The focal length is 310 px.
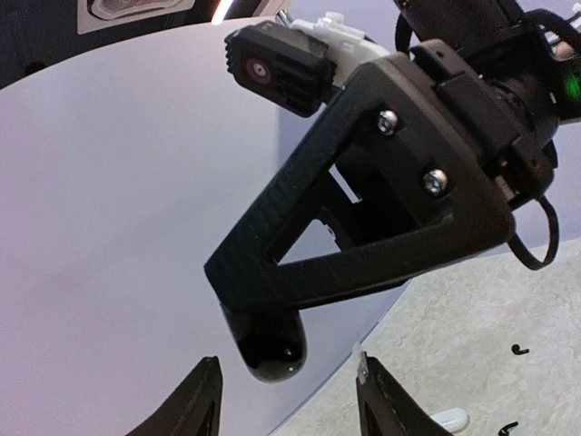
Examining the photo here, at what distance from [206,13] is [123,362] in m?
2.734

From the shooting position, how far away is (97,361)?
17.60 inches

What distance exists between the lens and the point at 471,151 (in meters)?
0.072

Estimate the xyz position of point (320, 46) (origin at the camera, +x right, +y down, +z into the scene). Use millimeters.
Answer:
(15, -74, 123)

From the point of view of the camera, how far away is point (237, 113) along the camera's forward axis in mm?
713

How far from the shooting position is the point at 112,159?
544 mm

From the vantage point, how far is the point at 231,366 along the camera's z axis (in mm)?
568

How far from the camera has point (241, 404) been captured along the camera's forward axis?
1.817 ft

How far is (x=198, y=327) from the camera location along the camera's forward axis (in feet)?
1.834

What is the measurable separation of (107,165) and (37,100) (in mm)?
227

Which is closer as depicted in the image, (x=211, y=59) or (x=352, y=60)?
(x=352, y=60)

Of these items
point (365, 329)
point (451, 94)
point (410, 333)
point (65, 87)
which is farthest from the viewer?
point (365, 329)

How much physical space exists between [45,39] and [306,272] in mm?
2835

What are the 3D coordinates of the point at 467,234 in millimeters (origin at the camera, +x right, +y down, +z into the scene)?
(44, 5, 67)

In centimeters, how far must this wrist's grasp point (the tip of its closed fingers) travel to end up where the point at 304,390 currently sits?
64.5

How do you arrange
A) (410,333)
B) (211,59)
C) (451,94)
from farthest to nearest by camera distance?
(211,59)
(410,333)
(451,94)

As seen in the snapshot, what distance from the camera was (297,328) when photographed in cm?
8.2

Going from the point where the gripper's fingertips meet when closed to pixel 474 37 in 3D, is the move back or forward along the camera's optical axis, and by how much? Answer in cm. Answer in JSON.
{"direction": "forward", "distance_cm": 2.6}

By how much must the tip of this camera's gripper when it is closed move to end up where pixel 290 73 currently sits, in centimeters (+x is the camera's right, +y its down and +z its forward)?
(0.1, -11.5, 3.6)

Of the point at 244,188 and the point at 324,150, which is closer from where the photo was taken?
the point at 324,150

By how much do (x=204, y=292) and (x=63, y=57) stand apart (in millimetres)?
2689

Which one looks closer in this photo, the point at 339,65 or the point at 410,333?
the point at 339,65

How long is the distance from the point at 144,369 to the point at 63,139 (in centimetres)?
47.6

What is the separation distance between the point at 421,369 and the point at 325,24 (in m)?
0.596

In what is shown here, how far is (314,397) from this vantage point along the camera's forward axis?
1.989 feet

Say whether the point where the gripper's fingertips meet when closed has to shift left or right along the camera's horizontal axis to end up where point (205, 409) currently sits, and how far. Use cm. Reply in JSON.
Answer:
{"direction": "left", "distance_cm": 2.6}

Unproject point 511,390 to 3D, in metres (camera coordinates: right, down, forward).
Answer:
(0.339, 0.268, 0.331)
